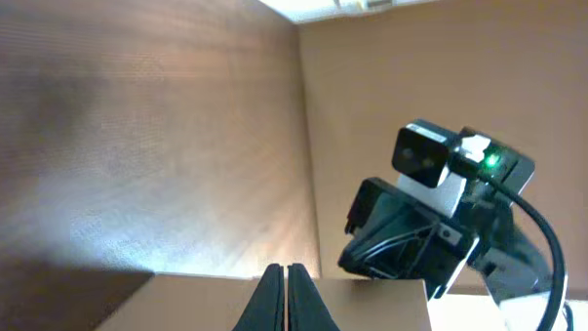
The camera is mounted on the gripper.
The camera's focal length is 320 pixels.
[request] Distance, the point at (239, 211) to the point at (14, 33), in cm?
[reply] 33.3 cm
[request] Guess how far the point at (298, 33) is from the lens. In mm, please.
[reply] 849 mm
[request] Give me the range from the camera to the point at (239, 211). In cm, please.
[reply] 47.4 cm
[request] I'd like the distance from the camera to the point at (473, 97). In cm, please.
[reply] 77.5 cm
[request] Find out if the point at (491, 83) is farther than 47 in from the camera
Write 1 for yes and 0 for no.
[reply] 0
